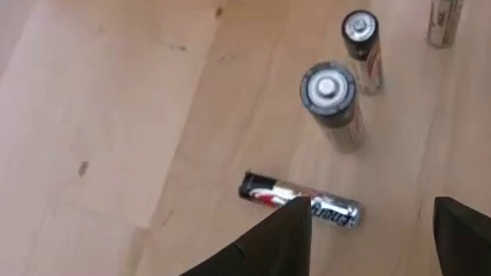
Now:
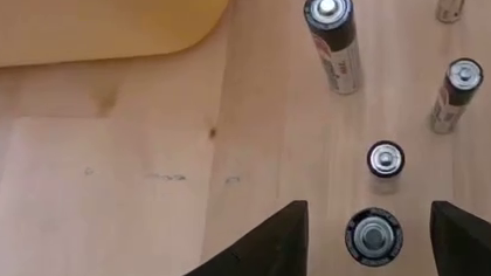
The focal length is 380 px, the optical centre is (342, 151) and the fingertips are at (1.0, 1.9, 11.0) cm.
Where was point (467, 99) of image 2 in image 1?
out of view
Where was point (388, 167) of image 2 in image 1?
[361, 34]
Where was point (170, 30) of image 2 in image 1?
out of view
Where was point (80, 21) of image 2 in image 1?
out of view
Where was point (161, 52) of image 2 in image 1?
out of view
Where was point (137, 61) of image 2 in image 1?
out of view
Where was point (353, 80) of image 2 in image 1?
out of view
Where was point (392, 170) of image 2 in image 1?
[364, 37]
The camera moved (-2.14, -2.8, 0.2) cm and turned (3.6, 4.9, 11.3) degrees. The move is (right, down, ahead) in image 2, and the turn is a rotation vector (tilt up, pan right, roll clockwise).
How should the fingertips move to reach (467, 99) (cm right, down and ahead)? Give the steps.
Same point in image 1: out of view, so can't triangulate
Estimated depth ≈ 10.9 cm
Right of the camera = (x − centre x) × depth ÷ focal length = (467 − 342) × 10.9 ÷ 380 = 3.6 cm
Down from the camera = (y − centre y) × depth ÷ focal length = (99 − 151) × 10.9 ÷ 380 = -1.5 cm
Offset = (right, down, depth) − fingertips = (3.6, -1.5, 10.9) − (1.0, 1.9, 11.0) = (2.6, -3.4, -0.1) cm
Between the fingers? no
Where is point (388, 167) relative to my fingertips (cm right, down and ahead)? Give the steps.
Same point in image 1: (361, 34)
Lens distortion: small
Corrected for the turn = (361, 34) rotated by (-3.6, -4.9, -11.3) degrees = (308, 61)
Disparity in y = 61 − 167 = -106 px
Pixels from centre = 61 − 151 = -90 px
Depth = (focal length × move down − pixels from centre × move ahead) ÷ disparity = (380 × (-2.8) − (-90) × 0.2) ÷ (-106) = (-1064 − (-18)) ÷ (-106) = -1046 ÷ (-106) = 9.9 cm
Right of the camera = (x − centre x) × depth ÷ focal length = (388 − 342) × 9.9 ÷ 380 = 1.2 cm
Down from the camera = (y − centre y) × depth ÷ focal length = (167 − 151) × 9.9 ÷ 380 = 0.4 cm
Offset = (right, down, depth) − fingertips = (1.2, 0.4, 9.9) − (1.0, 1.9, 11.0) = (0.2, -1.5, -1.1) cm
Between the fingers? maybe
